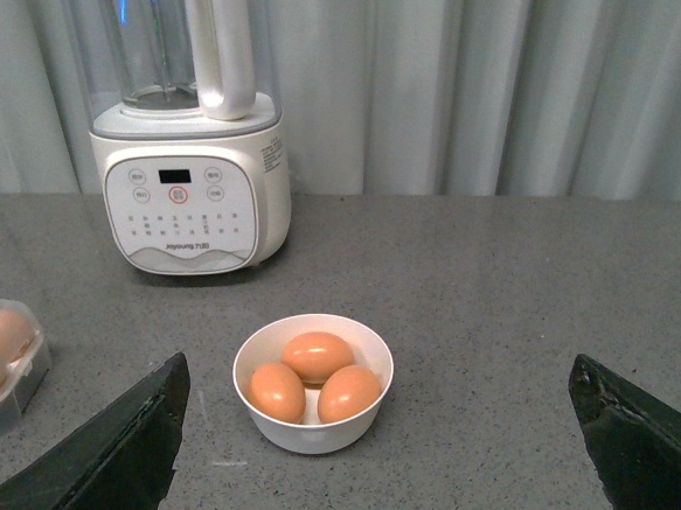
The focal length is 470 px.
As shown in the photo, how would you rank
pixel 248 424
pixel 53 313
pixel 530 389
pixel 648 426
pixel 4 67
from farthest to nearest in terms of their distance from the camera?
pixel 4 67 → pixel 53 313 → pixel 530 389 → pixel 248 424 → pixel 648 426

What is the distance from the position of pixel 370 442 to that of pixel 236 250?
248 millimetres

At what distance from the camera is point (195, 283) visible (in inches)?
20.81

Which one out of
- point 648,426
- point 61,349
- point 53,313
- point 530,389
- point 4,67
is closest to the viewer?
point 648,426

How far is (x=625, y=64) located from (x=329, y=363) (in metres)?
0.648

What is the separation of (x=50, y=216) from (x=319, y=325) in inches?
20.32

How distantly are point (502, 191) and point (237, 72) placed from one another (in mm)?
507

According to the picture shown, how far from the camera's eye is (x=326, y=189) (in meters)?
0.745

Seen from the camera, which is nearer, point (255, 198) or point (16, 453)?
point (16, 453)

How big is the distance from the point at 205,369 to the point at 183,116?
25.0 cm

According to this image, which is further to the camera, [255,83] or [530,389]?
[255,83]

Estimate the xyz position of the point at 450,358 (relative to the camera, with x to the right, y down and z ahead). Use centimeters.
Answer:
(9.9, 9.4, 41.9)

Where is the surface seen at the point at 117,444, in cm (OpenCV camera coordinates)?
(-3.5, 3.0, 7.2)

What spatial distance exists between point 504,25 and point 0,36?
67.9 centimetres

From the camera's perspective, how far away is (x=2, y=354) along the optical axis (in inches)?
14.00

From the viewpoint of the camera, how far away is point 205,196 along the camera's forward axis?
1.513 feet

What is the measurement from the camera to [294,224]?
0.661m

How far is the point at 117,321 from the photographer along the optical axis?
467 millimetres

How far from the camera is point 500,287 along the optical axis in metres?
0.520

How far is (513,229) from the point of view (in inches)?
25.47

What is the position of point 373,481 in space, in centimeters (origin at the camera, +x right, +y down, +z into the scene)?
(2.2, 15.5, 31.4)

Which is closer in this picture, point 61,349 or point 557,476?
point 557,476

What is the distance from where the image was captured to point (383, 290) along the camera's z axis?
514 millimetres
